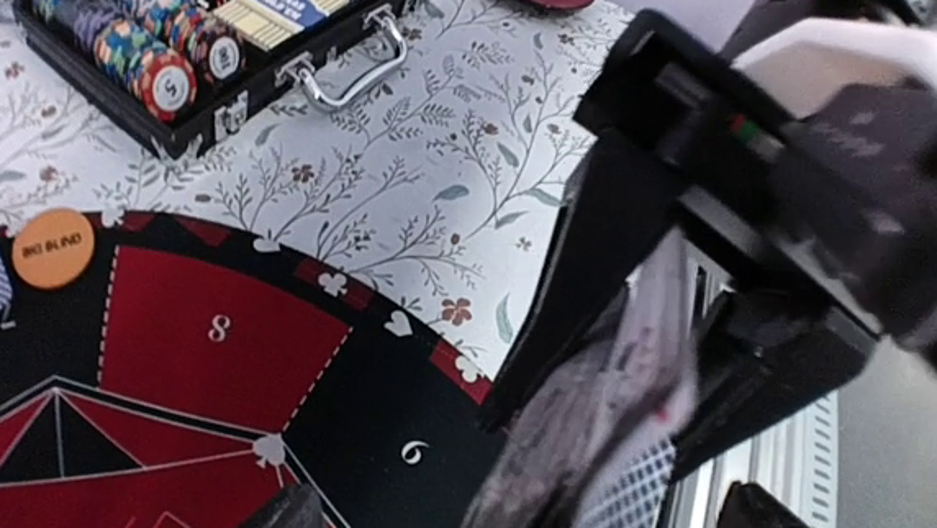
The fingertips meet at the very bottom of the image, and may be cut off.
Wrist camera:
Q1. Does the end effector have to travel left to line up with the orange disc near (53,250)?
A1. Yes

Q2. What's the remaining forward stroke to the orange disc near (53,250) (metres)? Reply in plain English.
A2. It's 0.129 metres.

